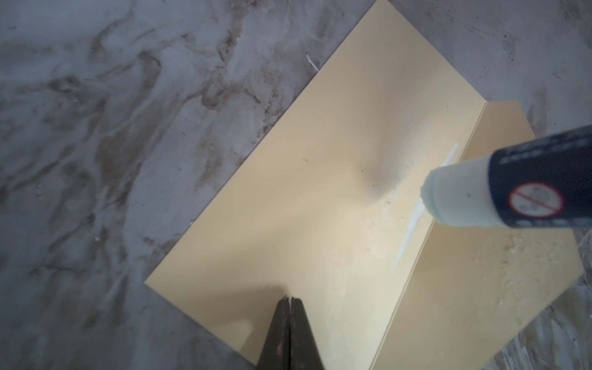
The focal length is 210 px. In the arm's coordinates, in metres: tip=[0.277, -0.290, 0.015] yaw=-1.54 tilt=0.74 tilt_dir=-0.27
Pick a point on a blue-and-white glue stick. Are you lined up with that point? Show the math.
Blue-and-white glue stick: at (512, 192)
Where the gripper would land if lowered vertically: (287, 312)
Gap right in the picture ≈ 0.049 m
Gap up in the picture ≈ 0.043 m
Picture right, in the arm's axes = (cos(yaw), sin(yaw)) = (cos(-1.54), sin(-1.54)) = (0.031, -1.000)
Picture up, in the arm's axes = (-sin(yaw), cos(yaw)) = (1.000, 0.031)
Move = gap right × picture right + gap up × picture up = 0.049 × (0.031, -1.000) + 0.043 × (1.000, 0.031) = (0.045, -0.048) m
New position = tip + move = (0.277, -0.290) + (0.045, -0.048) = (0.322, -0.338) m
Length of the move = √(0.045² + (-0.048)²) = 0.066 m
Lined up (within 0.02 m)? 0.066 ≥ 0.02, so no
